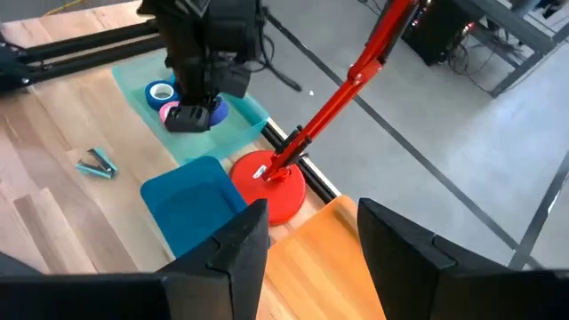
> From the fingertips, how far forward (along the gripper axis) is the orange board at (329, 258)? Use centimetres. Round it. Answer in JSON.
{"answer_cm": 32}
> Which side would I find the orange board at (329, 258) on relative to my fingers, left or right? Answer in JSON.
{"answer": "right"}
